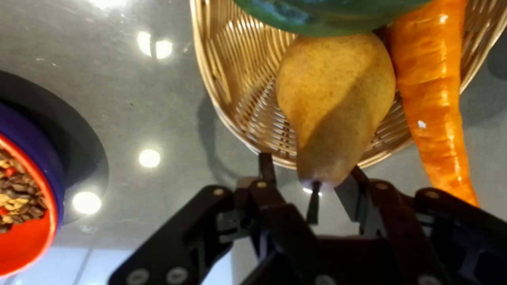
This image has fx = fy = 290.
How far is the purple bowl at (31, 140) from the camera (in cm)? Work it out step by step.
Actual span ~ 9.5 cm
Opposite edges: (32, 123), (32, 264)
Span in pixels = 264 - 123 = 141 px
Distance from the camera = focal length * actual span / span in pixels = 290 * 9.5 / 141 = 19.5 cm
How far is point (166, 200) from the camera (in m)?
0.258
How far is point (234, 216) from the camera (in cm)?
11.5
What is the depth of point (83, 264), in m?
0.287
